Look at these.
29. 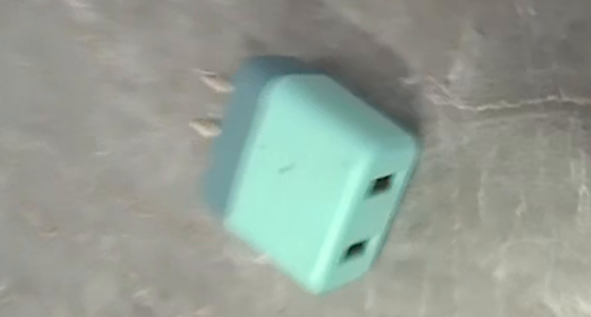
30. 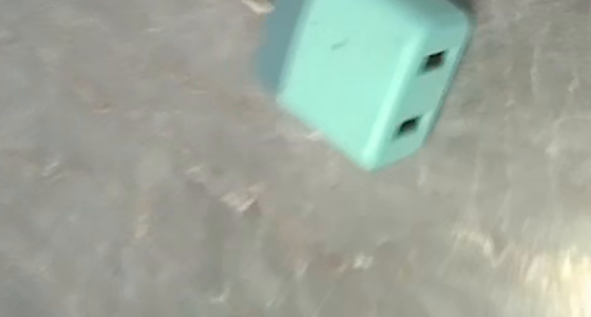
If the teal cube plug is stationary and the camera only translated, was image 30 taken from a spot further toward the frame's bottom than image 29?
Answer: yes
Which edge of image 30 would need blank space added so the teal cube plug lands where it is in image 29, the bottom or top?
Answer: top
